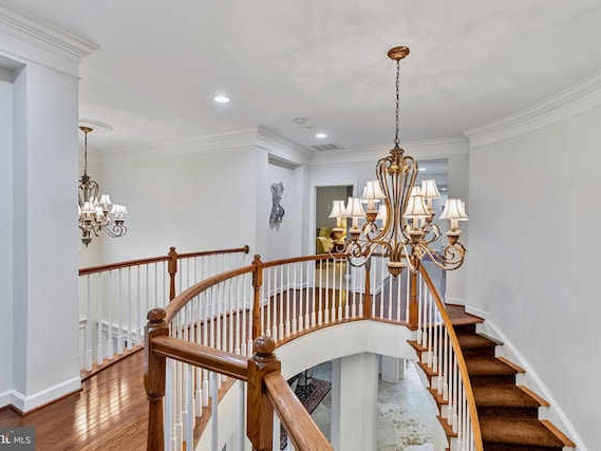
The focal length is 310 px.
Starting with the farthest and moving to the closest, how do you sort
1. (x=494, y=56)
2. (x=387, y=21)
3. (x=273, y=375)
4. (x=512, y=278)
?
(x=512, y=278) → (x=494, y=56) → (x=387, y=21) → (x=273, y=375)

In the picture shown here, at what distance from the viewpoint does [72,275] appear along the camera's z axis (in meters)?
2.32

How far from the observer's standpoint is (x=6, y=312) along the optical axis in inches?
84.3

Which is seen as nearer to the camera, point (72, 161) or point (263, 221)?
point (72, 161)

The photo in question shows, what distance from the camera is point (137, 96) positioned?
339 cm

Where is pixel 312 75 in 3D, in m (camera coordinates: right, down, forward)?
(0.10, -1.38, 2.86)

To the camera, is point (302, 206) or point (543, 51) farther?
point (302, 206)

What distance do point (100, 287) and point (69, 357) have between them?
769 millimetres

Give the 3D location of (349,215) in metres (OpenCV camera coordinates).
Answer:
(0.41, -0.08, 2.64)

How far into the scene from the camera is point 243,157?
476 centimetres

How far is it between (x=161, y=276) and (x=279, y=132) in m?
3.05

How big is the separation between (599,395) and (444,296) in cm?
314

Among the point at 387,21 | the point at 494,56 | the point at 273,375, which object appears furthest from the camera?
the point at 494,56

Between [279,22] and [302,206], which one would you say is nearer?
[279,22]

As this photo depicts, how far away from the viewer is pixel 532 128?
371 centimetres

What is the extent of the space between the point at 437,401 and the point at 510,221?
2416 mm

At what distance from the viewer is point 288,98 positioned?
11.3 ft

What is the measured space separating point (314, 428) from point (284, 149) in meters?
4.83

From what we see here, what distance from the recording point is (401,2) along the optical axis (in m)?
1.90

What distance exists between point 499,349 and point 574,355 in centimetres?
122

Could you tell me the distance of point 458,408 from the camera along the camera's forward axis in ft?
10.4

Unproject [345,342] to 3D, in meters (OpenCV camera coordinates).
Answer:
(0.63, 1.63, 4.33)

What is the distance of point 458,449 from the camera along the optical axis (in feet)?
9.90
